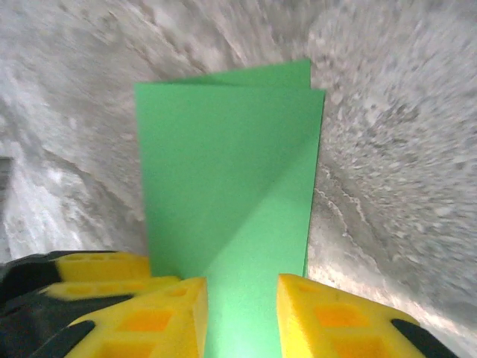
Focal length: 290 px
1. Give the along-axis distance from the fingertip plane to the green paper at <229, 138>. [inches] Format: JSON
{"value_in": 2.1}
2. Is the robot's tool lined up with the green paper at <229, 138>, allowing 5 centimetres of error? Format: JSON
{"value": true}
